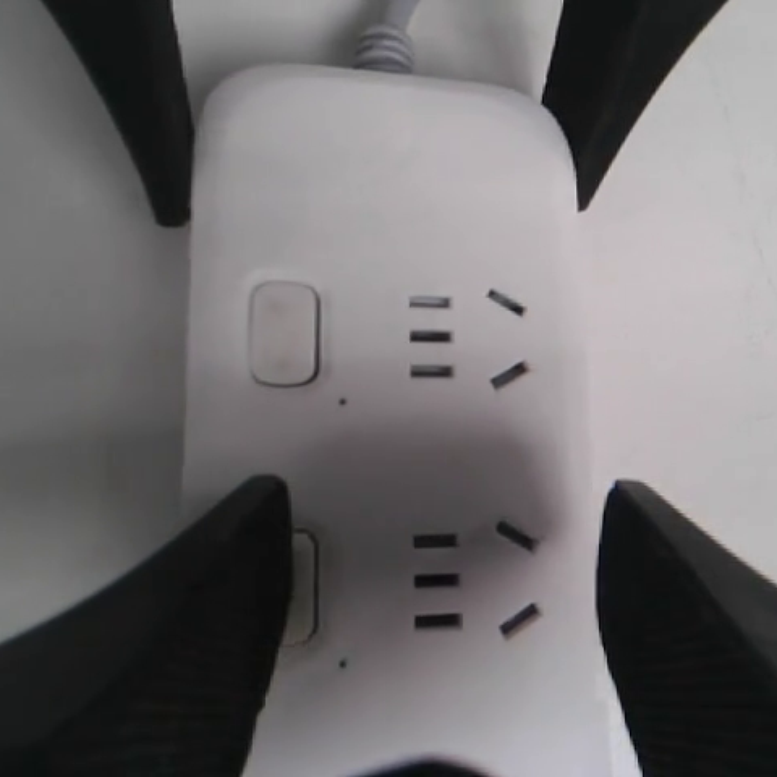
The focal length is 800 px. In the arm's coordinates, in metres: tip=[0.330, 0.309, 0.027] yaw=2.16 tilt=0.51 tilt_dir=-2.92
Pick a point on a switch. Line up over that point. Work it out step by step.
Switch: pixel (284, 308)
Spot straight below the gripper: (429, 569)
Gap right in the picture ≈ -0.025 m
Gap up in the picture ≈ 0.042 m
Picture right, in the arm's axes = (cos(yaw), sin(yaw)) = (cos(2.16), sin(2.16)) = (-0.556, 0.831)
Picture up, in the arm's axes = (-sin(yaw), cos(yaw)) = (-0.831, -0.556)
Move = gap right × picture right + gap up × picture up = -0.025 × (-0.556, 0.831) + 0.042 × (-0.831, -0.556) = (-0.021, -0.044) m
New position = tip + move = (0.330, 0.309) + (-0.021, -0.044) = (0.309, 0.265) m
Length of the move = √((-0.021)² + (-0.044)²) = 0.049 m
Lined up already (within 0.02 m)? 0.049 ≥ 0.02, so no
